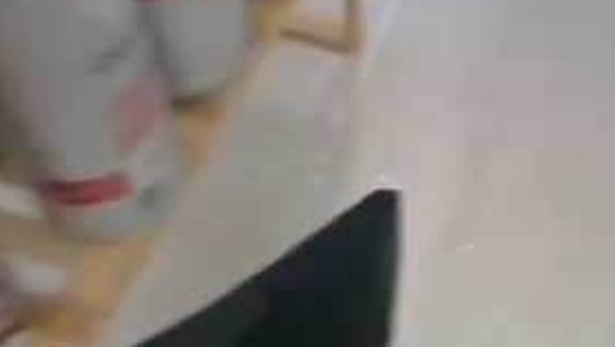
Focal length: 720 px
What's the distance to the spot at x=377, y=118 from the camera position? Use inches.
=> 21.8 in
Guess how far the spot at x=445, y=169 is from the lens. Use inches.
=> 20.6 in
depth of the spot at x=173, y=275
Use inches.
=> 19.4 in
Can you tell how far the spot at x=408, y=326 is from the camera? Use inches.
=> 18.2 in
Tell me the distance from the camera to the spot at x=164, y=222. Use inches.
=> 12.6 in
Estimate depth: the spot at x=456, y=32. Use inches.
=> 23.6 in
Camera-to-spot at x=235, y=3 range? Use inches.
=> 12.6 in
